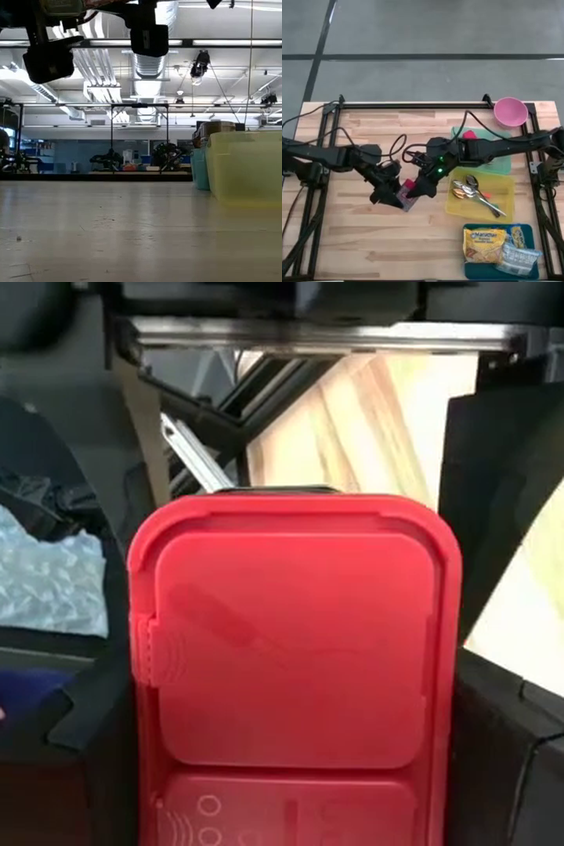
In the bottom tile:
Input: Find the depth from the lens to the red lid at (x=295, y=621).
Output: roughly 7.1 centimetres
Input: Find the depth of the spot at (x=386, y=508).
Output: roughly 7.1 centimetres
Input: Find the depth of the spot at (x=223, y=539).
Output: roughly 7.0 centimetres
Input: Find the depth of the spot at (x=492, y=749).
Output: roughly 7.1 centimetres
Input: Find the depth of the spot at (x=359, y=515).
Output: roughly 7.2 centimetres
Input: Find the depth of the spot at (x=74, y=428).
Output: roughly 10.5 centimetres
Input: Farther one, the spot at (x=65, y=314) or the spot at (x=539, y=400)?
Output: the spot at (x=539, y=400)
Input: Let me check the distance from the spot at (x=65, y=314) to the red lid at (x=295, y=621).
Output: roughly 7.5 centimetres
